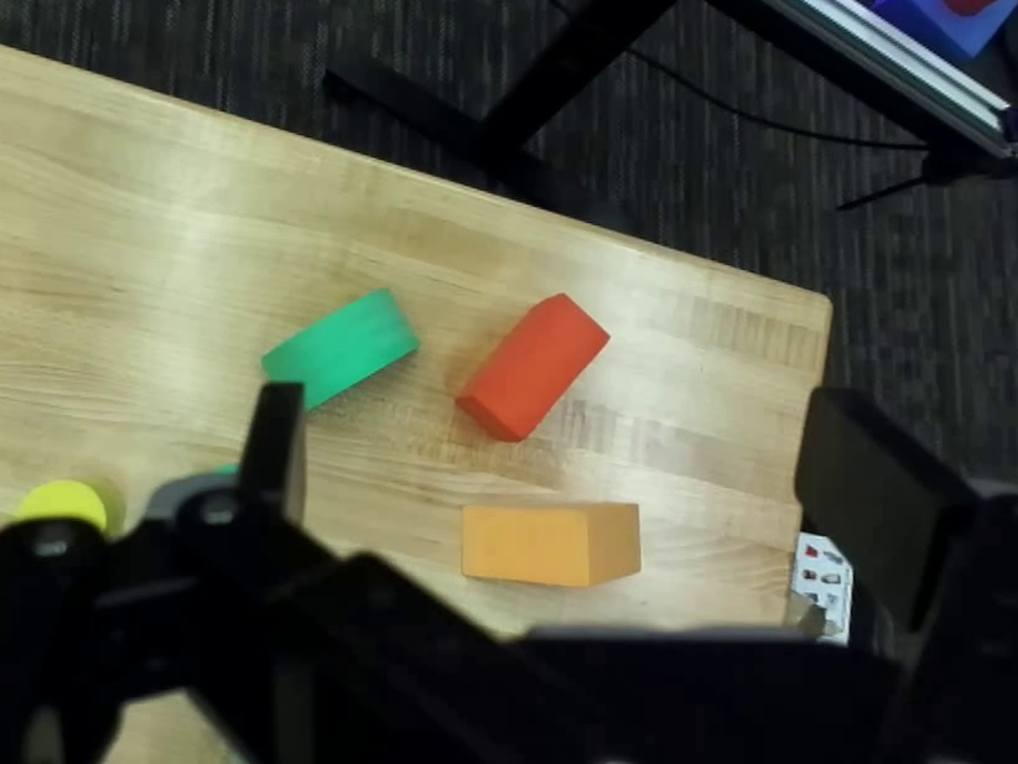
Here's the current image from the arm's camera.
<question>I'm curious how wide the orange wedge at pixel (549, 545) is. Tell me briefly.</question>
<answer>Approximately 41 mm.</answer>
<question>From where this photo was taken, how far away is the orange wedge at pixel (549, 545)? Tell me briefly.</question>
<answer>That's 461 mm.</answer>
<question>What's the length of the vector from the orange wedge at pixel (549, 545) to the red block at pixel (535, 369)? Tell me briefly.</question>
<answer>It comes to 89 mm.</answer>
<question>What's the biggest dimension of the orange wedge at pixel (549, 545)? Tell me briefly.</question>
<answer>My estimate is 99 mm.</answer>
